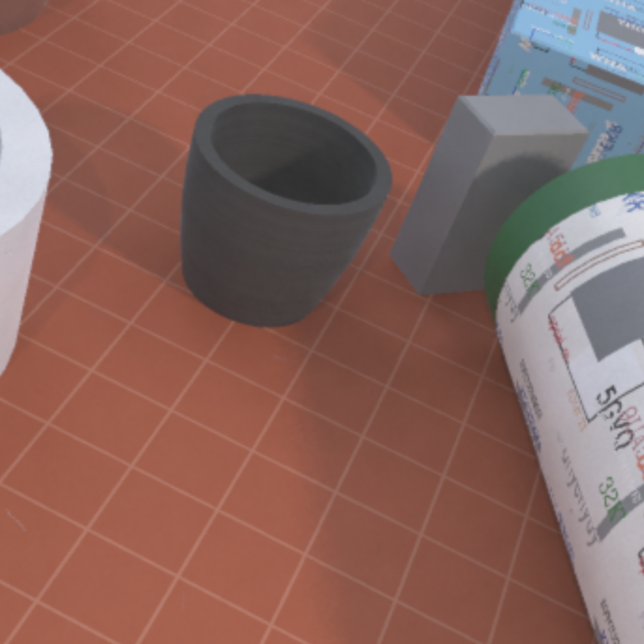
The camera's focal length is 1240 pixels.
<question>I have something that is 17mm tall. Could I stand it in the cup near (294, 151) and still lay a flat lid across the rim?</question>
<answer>yes</answer>
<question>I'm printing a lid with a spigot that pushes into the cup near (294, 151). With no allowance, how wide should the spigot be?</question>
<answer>approx. 42mm</answer>
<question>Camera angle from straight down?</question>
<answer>approx. 52°</answer>
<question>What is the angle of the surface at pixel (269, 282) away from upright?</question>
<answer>approx. 11°</answer>
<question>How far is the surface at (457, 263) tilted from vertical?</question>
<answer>approx. 0°</answer>
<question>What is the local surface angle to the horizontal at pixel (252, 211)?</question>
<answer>approx. 88°</answer>
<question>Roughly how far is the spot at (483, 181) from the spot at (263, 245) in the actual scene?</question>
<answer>approx. 66mm</answer>
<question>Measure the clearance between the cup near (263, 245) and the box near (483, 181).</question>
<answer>approx. 22mm</answer>
